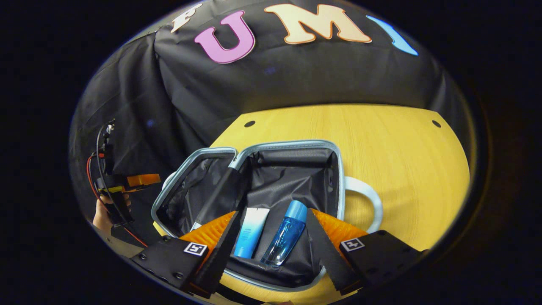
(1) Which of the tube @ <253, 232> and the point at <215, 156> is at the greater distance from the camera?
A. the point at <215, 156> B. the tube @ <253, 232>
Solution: A
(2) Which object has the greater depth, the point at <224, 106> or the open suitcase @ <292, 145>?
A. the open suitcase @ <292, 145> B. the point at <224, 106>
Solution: B
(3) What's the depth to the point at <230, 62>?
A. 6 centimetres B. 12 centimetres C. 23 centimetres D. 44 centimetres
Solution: D
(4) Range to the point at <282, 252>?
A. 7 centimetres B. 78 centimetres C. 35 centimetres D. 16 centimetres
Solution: D
